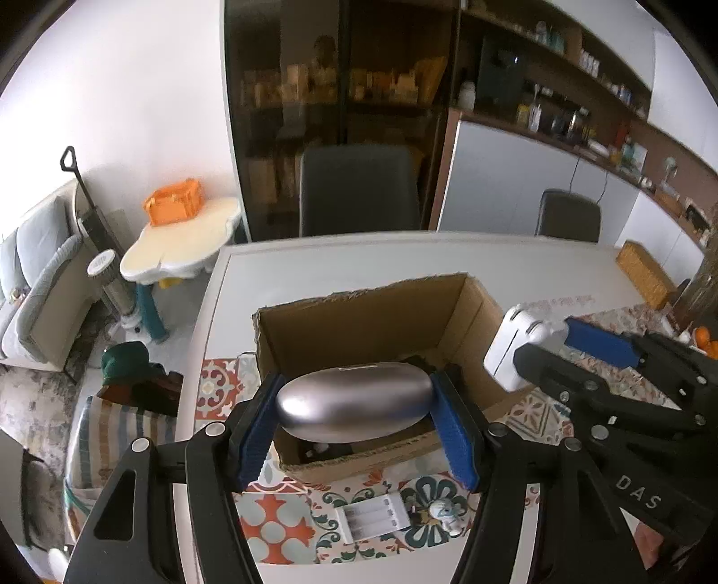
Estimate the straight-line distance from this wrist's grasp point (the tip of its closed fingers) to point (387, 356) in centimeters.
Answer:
24.6

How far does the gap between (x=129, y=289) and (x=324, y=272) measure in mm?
1233

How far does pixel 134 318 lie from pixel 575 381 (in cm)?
165.8

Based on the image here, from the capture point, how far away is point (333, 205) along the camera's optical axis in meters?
0.827

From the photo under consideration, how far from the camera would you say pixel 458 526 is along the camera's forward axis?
0.219 m

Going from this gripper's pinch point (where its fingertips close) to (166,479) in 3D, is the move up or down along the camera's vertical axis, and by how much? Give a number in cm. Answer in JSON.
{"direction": "down", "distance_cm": 2.0}

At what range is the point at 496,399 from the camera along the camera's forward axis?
27.4 centimetres

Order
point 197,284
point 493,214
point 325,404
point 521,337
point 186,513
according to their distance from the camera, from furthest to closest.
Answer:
point 197,284 → point 493,214 → point 186,513 → point 521,337 → point 325,404

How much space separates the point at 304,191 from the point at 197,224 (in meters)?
0.684

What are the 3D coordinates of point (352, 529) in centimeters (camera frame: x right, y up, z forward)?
(-0.4, -24.6, 22.9)

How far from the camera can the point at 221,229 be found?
3.542ft

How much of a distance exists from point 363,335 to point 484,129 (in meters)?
0.993

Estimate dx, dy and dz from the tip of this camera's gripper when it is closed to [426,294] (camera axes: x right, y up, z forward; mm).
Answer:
(77, 47, 165)

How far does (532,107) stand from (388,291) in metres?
1.490

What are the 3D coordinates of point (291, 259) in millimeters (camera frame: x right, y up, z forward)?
(-132, 94, 548)

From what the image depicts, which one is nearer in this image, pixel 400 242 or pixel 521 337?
pixel 521 337

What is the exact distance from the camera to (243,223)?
1127 mm

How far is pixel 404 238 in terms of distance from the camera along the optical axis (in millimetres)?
608

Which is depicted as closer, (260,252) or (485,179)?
(260,252)

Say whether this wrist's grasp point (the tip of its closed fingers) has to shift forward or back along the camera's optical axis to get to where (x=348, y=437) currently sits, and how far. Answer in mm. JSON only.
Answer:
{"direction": "back", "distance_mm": 39}

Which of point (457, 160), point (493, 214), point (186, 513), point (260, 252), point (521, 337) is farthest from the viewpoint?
point (493, 214)

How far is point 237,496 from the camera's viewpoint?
250 mm

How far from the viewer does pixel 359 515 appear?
242 mm

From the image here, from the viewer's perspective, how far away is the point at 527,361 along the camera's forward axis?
0.380 feet

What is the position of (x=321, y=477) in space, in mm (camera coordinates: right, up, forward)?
(-32, -155, 213)

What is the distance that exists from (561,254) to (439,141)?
2.294 feet
